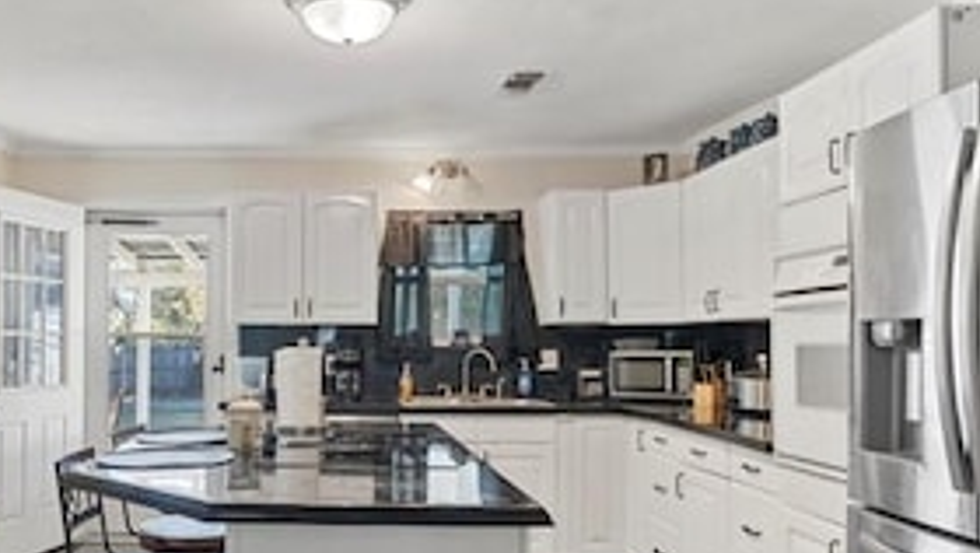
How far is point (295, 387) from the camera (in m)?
3.425
